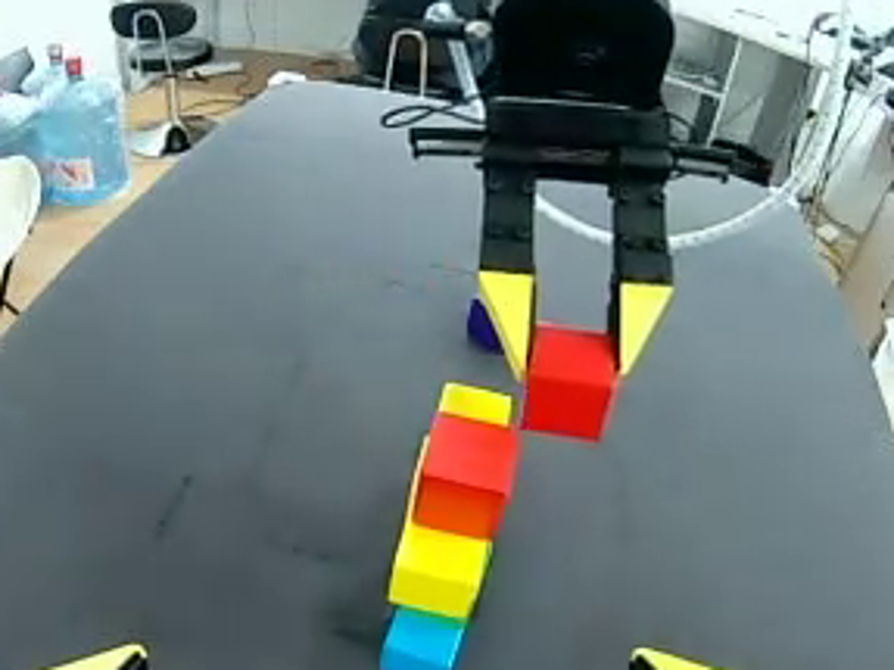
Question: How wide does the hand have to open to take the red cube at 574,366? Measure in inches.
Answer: 1.3

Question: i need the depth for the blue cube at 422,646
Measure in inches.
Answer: 10.4

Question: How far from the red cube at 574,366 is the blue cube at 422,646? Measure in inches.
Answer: 5.1

